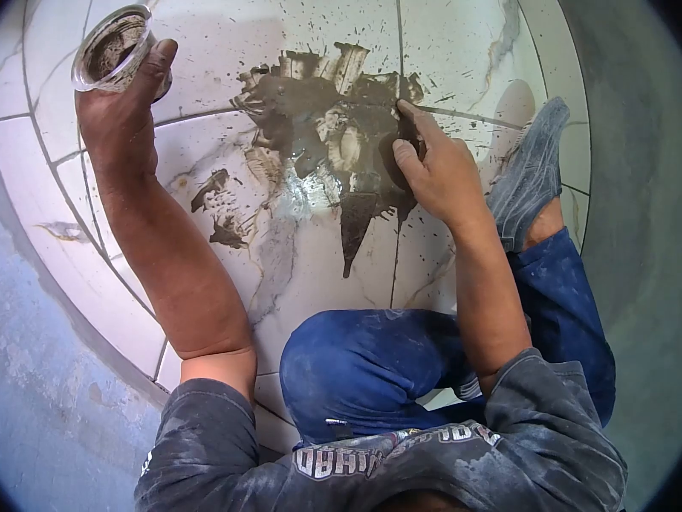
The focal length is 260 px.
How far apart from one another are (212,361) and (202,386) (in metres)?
0.036

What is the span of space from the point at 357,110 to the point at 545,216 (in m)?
0.294

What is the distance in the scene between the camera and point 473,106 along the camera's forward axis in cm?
30.0

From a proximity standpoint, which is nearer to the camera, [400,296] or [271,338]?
[271,338]

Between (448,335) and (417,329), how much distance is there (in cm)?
11.3

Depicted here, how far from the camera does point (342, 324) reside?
28.7cm

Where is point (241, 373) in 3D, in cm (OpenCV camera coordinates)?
(-10.8, 12.9, 25.3)

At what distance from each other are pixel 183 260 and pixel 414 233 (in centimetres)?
29.6

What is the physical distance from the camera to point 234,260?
30.4 centimetres

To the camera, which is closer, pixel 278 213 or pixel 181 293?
pixel 181 293

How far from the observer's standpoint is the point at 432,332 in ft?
1.322

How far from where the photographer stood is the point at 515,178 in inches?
11.71

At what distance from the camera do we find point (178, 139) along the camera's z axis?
22.1cm

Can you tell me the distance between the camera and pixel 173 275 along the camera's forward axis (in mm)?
195

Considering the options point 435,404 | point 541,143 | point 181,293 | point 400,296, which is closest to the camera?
point 181,293

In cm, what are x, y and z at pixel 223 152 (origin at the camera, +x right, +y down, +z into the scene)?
(-12.5, -11.1, 24.5)

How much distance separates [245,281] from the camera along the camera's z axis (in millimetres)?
322

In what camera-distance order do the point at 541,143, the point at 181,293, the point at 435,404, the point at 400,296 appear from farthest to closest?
the point at 435,404 → the point at 400,296 → the point at 541,143 → the point at 181,293

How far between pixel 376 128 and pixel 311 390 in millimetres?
303

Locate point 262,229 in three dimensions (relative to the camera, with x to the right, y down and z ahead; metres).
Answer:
(-0.092, -0.031, 0.297)

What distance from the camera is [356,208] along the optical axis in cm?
32.3

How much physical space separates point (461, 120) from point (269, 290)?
0.354 m

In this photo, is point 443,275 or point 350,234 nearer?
point 350,234
